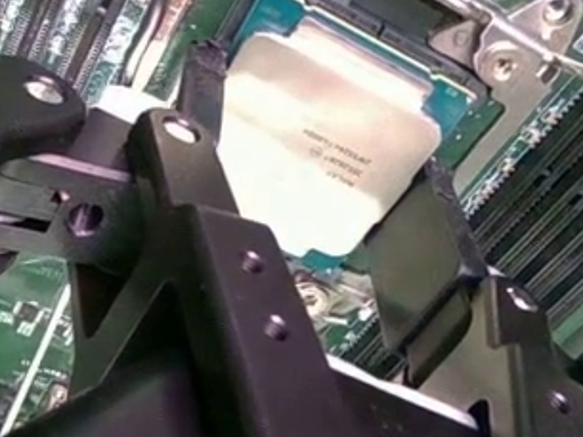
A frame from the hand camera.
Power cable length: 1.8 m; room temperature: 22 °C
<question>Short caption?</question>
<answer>Gripper over a computer processor</answer>
<question>Please tell me the depth of the point at [411, 436] as seen from the camera. Answer in mm. Return JSON.</question>
<answer>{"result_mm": 88}</answer>
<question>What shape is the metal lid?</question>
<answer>Roughly square, with rounded corners</answer>
<question>Measure the straight-line distance from the point at [440, 222] to the cpu @ [322, 144]. Answer in mm. Return JSON.</question>
<answer>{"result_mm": 27}</answer>
<question>I'm checking: the cpu @ [322, 144] further than 370mm from the camera? Return JSON.</question>
<answer>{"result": false}</answer>
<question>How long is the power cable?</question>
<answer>1.8 m</answer>
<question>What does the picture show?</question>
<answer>A black gripper reaches over a green circuit board towards a processor with a silver metal lid, with dark slots on either side.</answer>
<question>In this picture, how far from the camera is the point at [440, 222] in mm? Return JSON.</question>
<answer>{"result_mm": 140}</answer>
